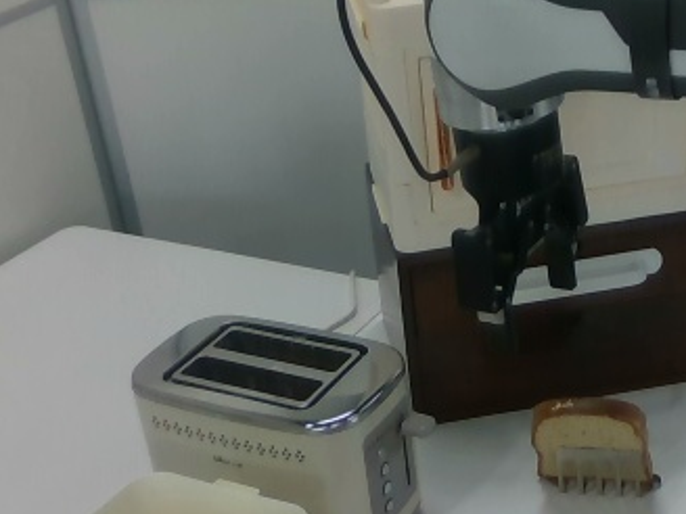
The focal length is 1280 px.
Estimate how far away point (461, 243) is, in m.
0.883
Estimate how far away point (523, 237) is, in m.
0.906
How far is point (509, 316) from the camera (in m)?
0.923
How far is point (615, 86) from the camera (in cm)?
68.3
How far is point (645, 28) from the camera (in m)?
0.651
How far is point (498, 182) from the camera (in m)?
0.877
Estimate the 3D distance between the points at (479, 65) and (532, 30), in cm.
3.9
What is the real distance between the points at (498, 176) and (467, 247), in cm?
5.3
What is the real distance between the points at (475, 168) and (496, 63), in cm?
18.2
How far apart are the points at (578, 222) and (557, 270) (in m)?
0.041
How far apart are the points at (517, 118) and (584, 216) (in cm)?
15.8
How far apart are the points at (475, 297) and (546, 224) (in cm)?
8.9
